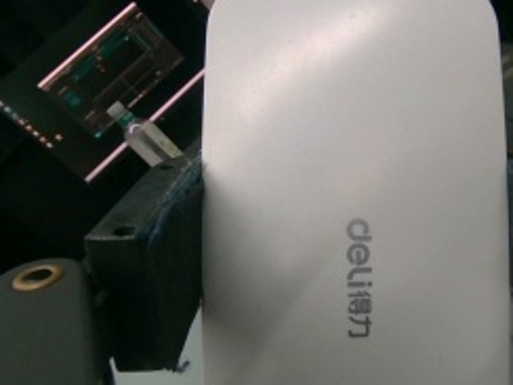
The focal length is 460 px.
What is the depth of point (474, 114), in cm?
9.1
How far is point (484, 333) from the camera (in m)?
0.095
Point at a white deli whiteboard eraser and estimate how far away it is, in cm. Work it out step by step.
Position in the image: (354, 224)
Endpoints: (204, 216), (505, 216)
Size in pixels = 505 − 204 = 301 px
Physical size ≈ 6.2 cm
Depth = focal length × physical size ÷ size in pixels = 460 × 6.2 ÷ 301 = 9.5 cm
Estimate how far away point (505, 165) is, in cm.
9.2
